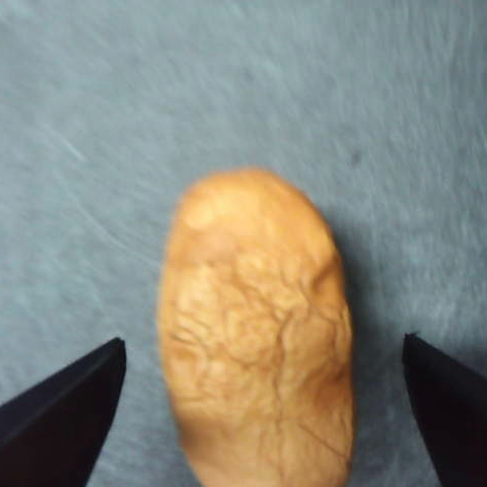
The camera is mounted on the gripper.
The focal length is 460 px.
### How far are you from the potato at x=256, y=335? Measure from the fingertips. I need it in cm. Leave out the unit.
1.3

